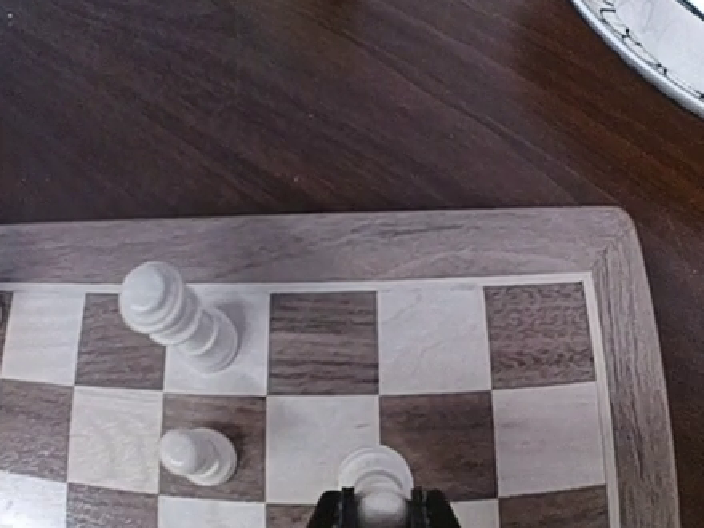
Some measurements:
So which is further, the spot at pixel (228,31) or the spot at pixel (511,317)?
Answer:
the spot at pixel (228,31)
Tell me the distance between the camera and the spot at pixel (125,487). Measure in inches.
Answer:
~5.4 in
what depth is the spot at pixel (37,69) at
Measure in inches.
Answer:
~9.1 in
Of the spot at pixel (701,341) and the spot at pixel (612,23), is the latter farther from the camera? (Y/N)
Answer:
Y
How far is the spot at pixel (453,199) from me, looking through this camera? Measure in inches.
Answer:
~7.5 in
